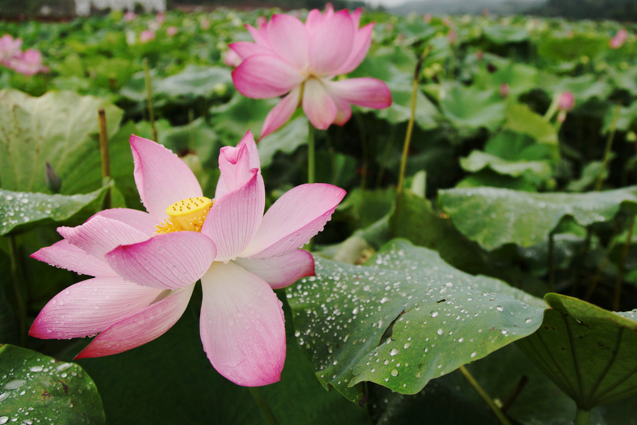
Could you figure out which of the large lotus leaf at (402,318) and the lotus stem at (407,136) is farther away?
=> lotus stem
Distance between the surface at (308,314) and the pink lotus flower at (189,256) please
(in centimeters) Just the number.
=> 17.7
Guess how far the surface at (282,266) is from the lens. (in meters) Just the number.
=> 0.382
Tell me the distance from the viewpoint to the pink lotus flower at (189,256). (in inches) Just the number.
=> 13.5
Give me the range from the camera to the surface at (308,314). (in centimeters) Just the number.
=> 49.0
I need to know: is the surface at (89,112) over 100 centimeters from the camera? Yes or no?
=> No
